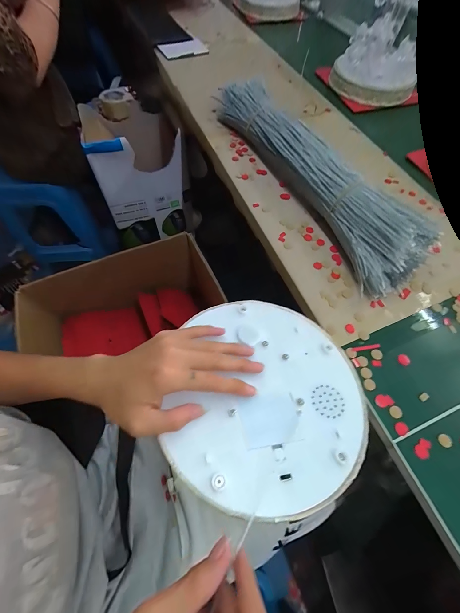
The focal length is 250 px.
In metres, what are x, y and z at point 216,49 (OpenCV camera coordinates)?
(-0.037, -0.706, 0.680)

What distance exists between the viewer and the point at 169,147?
89.6 cm

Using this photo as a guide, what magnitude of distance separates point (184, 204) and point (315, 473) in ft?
2.84

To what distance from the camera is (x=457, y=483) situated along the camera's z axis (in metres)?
0.27

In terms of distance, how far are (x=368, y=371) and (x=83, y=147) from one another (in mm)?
823

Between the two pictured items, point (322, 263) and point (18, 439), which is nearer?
point (18, 439)

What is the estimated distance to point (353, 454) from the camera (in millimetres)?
223

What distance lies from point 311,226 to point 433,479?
1.210 feet

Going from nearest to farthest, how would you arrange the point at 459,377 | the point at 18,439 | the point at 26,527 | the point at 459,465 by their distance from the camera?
the point at 26,527 < the point at 18,439 < the point at 459,465 < the point at 459,377

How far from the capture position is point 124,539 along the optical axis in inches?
12.46

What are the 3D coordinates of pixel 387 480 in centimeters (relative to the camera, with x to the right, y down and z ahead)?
(46.1, 50.9, 72.4)

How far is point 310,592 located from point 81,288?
1167 millimetres

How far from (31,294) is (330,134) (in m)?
0.91

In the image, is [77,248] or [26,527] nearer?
[26,527]

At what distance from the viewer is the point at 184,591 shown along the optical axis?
0.476 feet

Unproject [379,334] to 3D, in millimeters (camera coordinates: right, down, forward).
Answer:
(205, 38, 340)

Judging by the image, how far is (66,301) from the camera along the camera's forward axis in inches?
31.74

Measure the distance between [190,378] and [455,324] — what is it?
1.252 feet

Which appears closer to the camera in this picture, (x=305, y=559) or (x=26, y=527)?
(x=26, y=527)

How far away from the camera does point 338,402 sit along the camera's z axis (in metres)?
0.25

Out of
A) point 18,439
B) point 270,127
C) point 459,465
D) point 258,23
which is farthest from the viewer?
point 258,23

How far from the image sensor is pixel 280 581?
2.524 feet

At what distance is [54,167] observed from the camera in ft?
3.20
